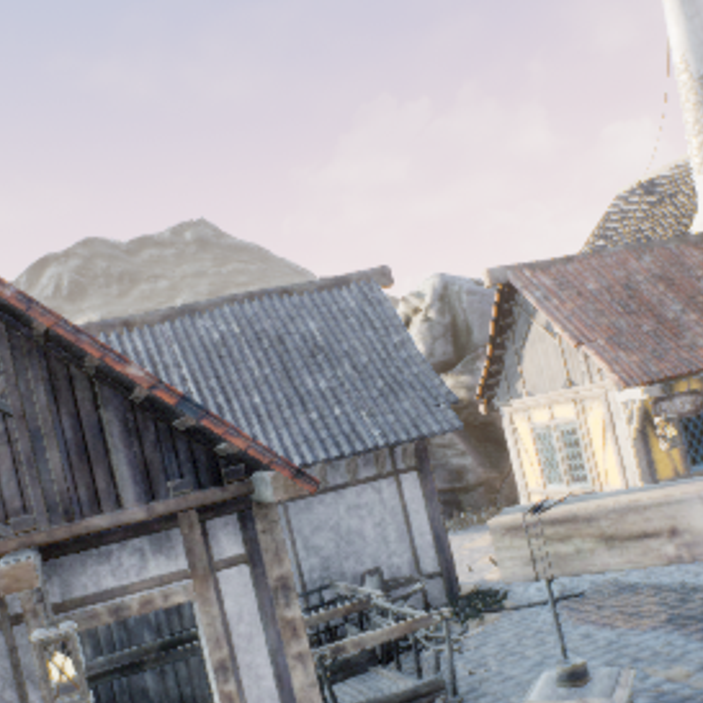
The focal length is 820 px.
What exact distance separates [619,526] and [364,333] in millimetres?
12178

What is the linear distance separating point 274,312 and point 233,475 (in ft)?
25.5

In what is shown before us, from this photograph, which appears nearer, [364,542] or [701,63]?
[364,542]

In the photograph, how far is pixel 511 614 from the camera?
1258 centimetres

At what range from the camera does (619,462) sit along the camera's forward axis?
625 inches

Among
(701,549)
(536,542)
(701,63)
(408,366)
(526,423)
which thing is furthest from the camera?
(701,63)

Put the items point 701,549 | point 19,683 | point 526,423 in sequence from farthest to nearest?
point 526,423 > point 19,683 > point 701,549

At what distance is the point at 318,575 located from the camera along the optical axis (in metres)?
12.8

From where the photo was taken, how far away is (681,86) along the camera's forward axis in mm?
20447

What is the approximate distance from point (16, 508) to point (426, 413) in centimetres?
783

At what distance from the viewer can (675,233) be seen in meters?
22.6

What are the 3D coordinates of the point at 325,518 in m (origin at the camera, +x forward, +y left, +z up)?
(13.04, 0.45, -2.75)

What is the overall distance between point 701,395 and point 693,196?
8751mm

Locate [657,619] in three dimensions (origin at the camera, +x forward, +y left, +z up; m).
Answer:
(10.89, -3.98, -3.58)

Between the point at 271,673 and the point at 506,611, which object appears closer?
the point at 271,673

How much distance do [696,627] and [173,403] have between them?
7513 mm

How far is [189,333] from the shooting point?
14.0 meters

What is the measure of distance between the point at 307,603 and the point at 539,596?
3.78 metres

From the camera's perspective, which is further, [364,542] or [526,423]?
[526,423]

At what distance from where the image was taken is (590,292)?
57.4 ft

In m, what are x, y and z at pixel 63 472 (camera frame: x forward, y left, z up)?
(6.53, 2.39, -1.02)

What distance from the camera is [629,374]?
15.6 metres

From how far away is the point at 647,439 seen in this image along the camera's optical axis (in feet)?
51.6
